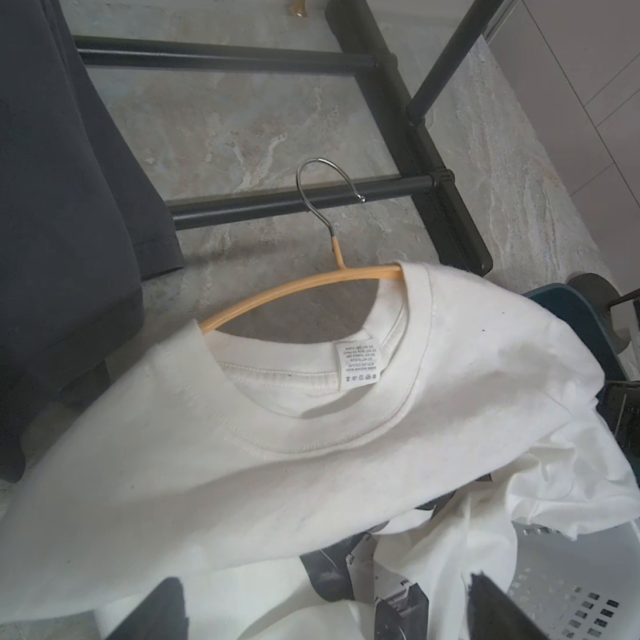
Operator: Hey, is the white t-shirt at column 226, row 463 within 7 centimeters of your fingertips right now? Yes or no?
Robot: no
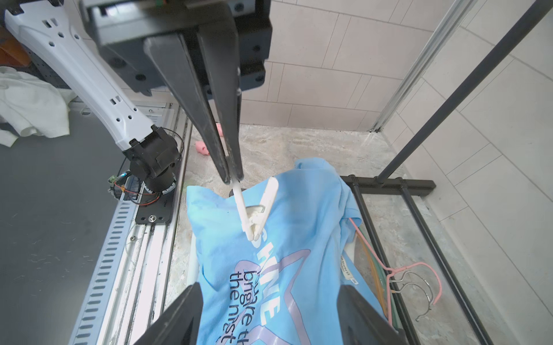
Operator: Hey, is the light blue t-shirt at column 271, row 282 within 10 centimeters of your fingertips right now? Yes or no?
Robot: no
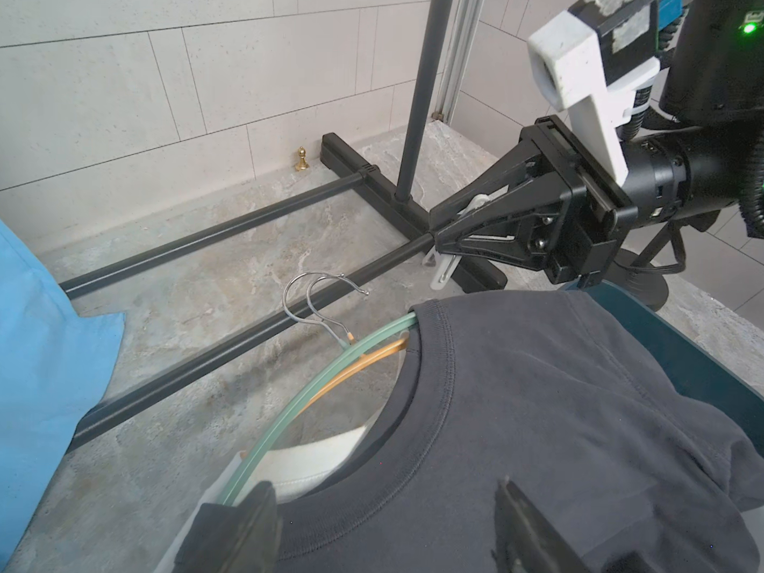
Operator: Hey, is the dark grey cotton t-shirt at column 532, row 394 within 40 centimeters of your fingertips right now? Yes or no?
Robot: yes
